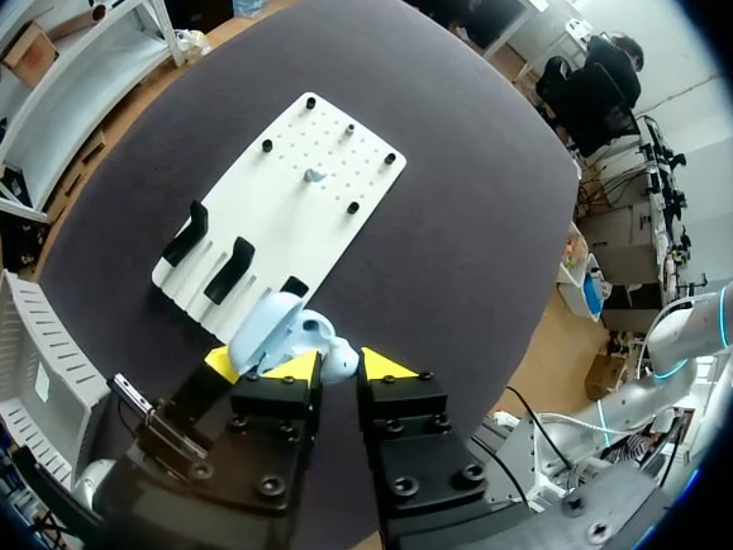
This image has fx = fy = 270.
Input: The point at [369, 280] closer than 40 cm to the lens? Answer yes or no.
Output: yes
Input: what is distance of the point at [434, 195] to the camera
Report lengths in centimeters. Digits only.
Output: 32.6
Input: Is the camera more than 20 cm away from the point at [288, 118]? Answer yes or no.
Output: yes
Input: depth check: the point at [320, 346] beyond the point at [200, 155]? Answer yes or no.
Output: no
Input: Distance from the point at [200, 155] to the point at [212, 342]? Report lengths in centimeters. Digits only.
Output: 21.6
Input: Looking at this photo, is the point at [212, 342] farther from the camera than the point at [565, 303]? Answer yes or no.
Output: no
